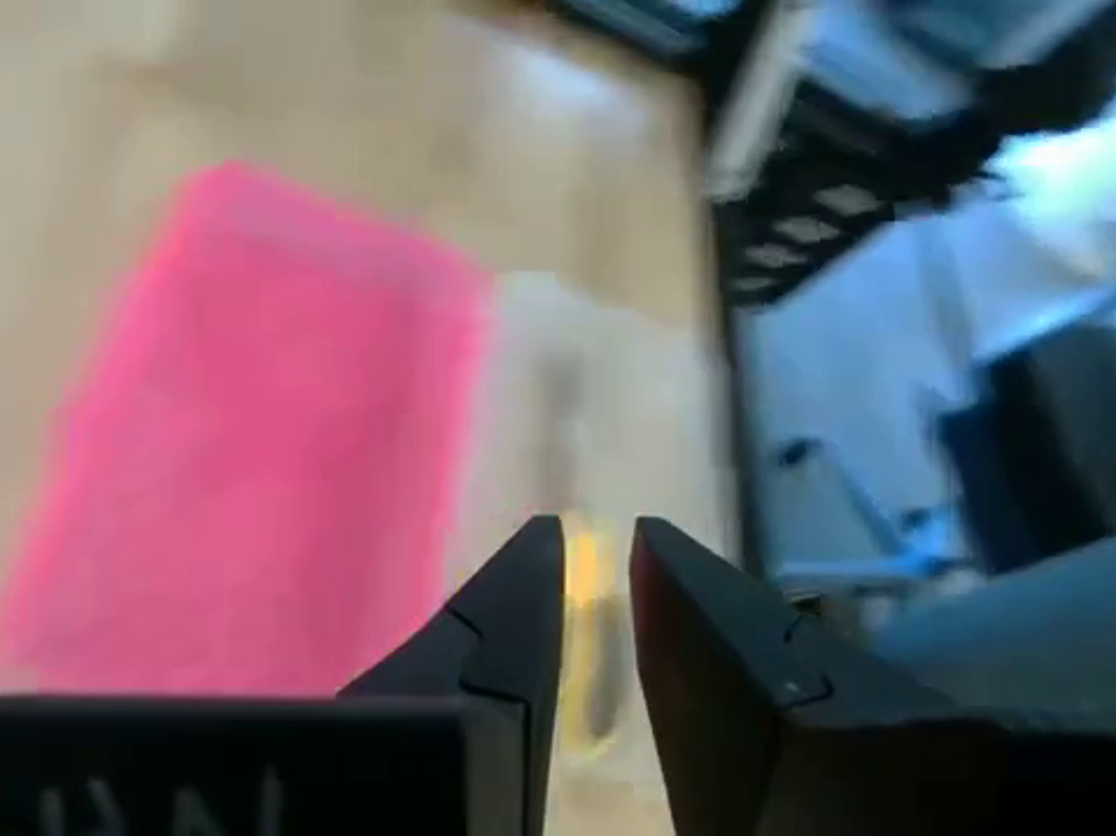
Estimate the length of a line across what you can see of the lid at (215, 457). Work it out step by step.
True size ≈ 15.7 cm
Edge pixels: (65, 406), (447, 537)
Apparent size = √((447 - 65)² + (537 - 406)²) = 404 px
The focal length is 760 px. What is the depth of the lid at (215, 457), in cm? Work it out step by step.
Distance = focal length × true size / apparent size = 760 × 15.7 / 404 = 29.5 cm
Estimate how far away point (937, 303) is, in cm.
234.9
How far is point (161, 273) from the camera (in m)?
0.318
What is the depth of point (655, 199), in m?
0.500
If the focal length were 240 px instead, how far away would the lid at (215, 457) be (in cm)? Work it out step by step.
Distance = focal length × true size / apparent size = 240 × 15.7 / 404 = 9.3 cm
